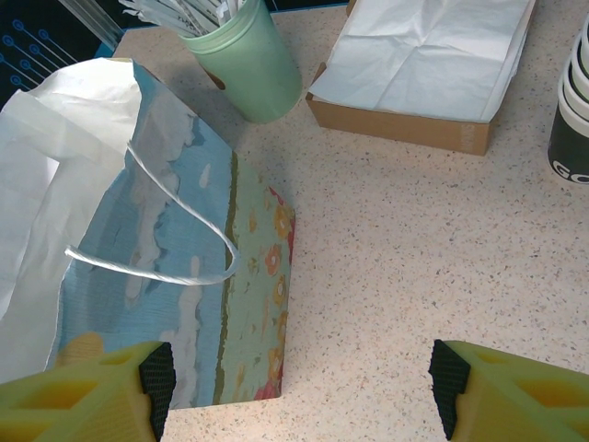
[request] Would turning the camera right swing it toward or away from the bag at pixel <164, 275>?
A. toward B. away from
[reply] B
[request] Moving the bag at pixel <164, 275> away from the photo's centre by pulling: which side is the puller on, right or left?
A. left B. right
[reply] A
